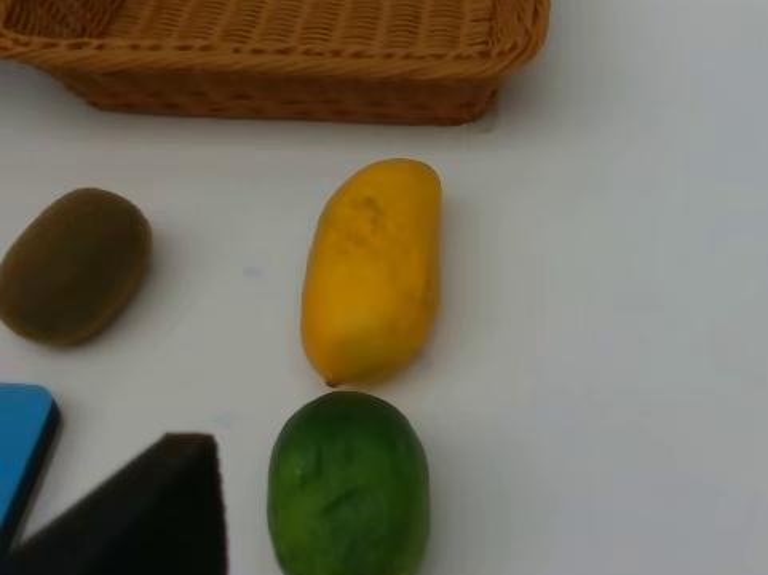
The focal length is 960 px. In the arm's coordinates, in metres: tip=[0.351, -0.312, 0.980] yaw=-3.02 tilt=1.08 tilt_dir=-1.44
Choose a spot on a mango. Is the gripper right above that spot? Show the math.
Mango: at (372, 269)
Where the gripper would land: below the picture
Gap right in the picture ~ -0.065 m
Gap up in the picture ~ 0.196 m
Picture right, in the arm's axes = (cos(yaw), sin(yaw)) = (cos(-3.02), sin(-3.02)) = (-0.993, -0.121)
Picture up, in the arm's axes = (-sin(yaw), cos(yaw)) = (0.121, -0.993)
Move = gap right * picture right + gap up * picture up = -0.065 * (-0.993, -0.121) + 0.196 * (0.121, -0.993) = (0.088, -0.187) m
New position = tip + move = (0.351, -0.312) + (0.088, -0.187) = (0.439, -0.499) m
Length of the move = sqrt(0.088**2 + (-0.187)**2) = 0.207 m
Lined up (within 0.02 m)? 0.207 >= 0.02, so no
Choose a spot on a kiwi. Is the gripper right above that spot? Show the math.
Kiwi: at (75, 265)
Where the gripper would land: below the picture
Gap right in the picture ~ -0.198 m
Gap up in the picture ~ 0.213 m
Picture right, in the arm's axes = (cos(yaw), sin(yaw)) = (cos(-3.02), sin(-3.02)) = (-0.993, -0.121)
Picture up, in the arm's axes = (-sin(yaw), cos(yaw)) = (0.121, -0.993)
Move = gap right * picture right + gap up * picture up = -0.198 * (-0.993, -0.121) + 0.213 * (0.121, -0.993) = (0.222, -0.188) m
New position = tip + move = (0.351, -0.312) + (0.222, -0.188) = (0.573, -0.500) m
Length of the move = sqrt(0.222**2 + (-0.188)**2) = 0.291 m
Lined up (within 0.02 m)? 0.291 >= 0.02, so no
